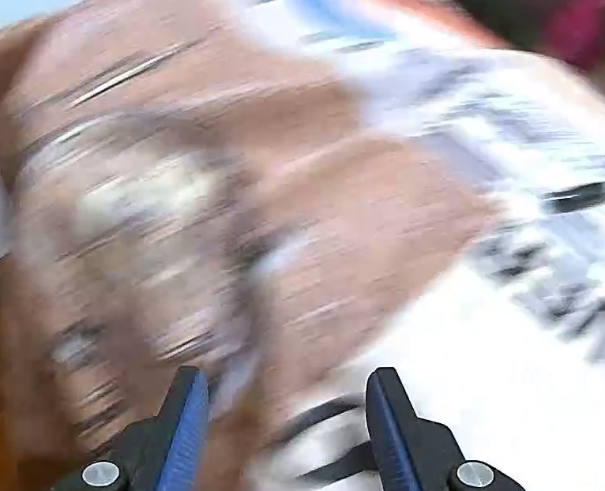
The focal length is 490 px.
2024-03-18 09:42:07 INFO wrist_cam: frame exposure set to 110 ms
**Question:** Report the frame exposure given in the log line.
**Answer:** The frame exposure was set to 110 ms.

**Question:** Is the distance from the camera to the spot at (94, 222) greater than the distance to the spot at (246, 100)? Yes or no?
**Answer:** No

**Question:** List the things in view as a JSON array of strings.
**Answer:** ["two gripper fingers", "large blurry printed surface", "blurry magenta patch in the background"]

**Question:** Tell me the distance between the spot near (453, 293) and the spot at (560, 217). (in cm)
**Answer:** About 9.2 cm, straight-line.

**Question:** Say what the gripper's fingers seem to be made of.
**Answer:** They seem to be made of plastic or rubber, with metal screws or pins at their bases.

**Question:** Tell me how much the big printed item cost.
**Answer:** I can't tell what it cost from this photo.

